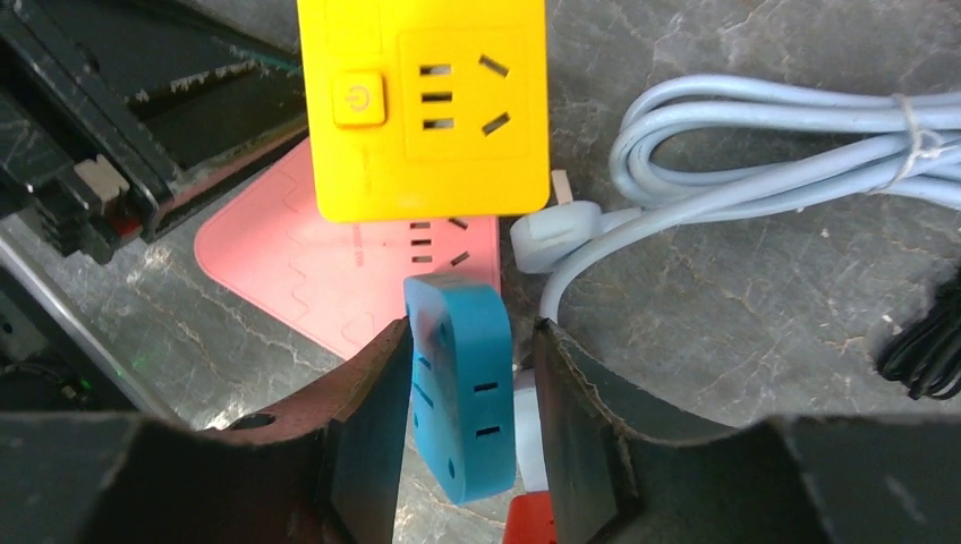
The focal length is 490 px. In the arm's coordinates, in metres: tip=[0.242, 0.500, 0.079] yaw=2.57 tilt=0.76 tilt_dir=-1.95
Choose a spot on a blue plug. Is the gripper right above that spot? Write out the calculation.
Blue plug: at (461, 393)
Spot straight below the gripper: (472, 328)
Gap right in the image ≈ 0.001 m
Gap up in the image ≈ -0.014 m
Image right, in the arm's axes = (cos(yaw), sin(yaw)) = (cos(2.57), sin(2.57)) = (-0.841, 0.541)
Image up, in the arm's axes = (-sin(yaw), cos(yaw)) = (-0.541, -0.841)
Move = gap right × image right + gap up × image up = 0.001 × (-0.841, 0.541) + (-0.014) × (-0.541, -0.841) = (0.007, 0.012) m
New position = tip + move = (0.242, 0.500) + (0.007, 0.012) = (0.249, 0.512) m
Distance to move = √(0.007² + 0.012²) = 0.014 m
Lined up (within 0.02 m)? 0.014 < 0.02, so yes
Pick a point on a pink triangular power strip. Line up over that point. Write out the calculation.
Pink triangular power strip: at (319, 271)
Spot straight below the gripper: (472, 328)
Gap right in the image ≈ -0.064 m
Gap up in the image ≈ 0.013 m
Image right, in the arm's axes = (cos(yaw), sin(yaw)) = (cos(2.57), sin(2.57)) = (-0.841, 0.541)
Image up, in the arm's axes = (-sin(yaw), cos(yaw)) = (-0.541, -0.841)
Move = gap right × image right + gap up × image up = -0.064 × (-0.841, 0.541) + 0.013 × (-0.541, -0.841) = (0.047, -0.046) m
New position = tip + move = (0.242, 0.500) + (0.047, -0.046) = (0.289, 0.454) m
Distance to move = √(0.047² + (-0.046)²) = 0.066 m
Lined up already (within 0.02 m)? 0.066 ≥ 0.02, so no
